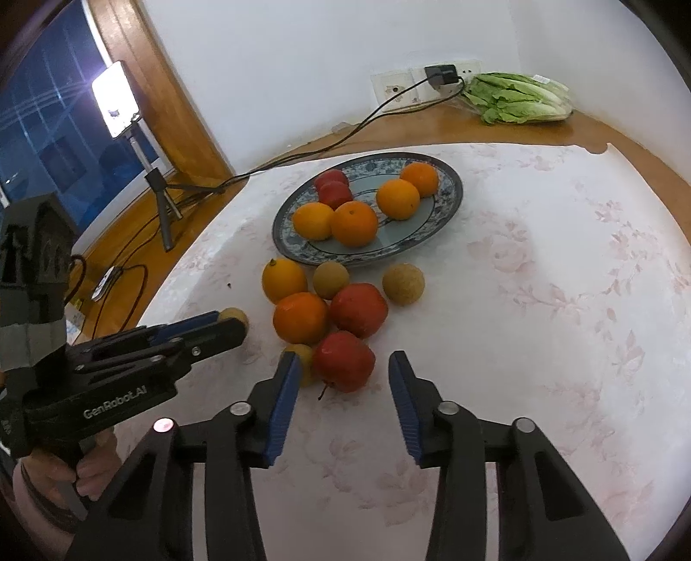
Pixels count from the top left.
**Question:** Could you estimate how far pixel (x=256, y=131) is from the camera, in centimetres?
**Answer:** 43.0 centimetres

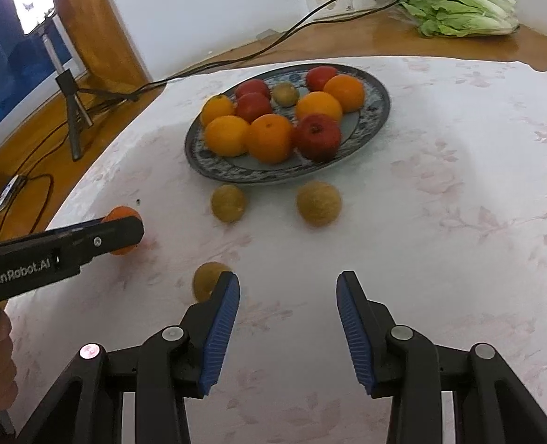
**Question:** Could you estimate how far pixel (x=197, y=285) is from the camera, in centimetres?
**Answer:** 14.2 centimetres

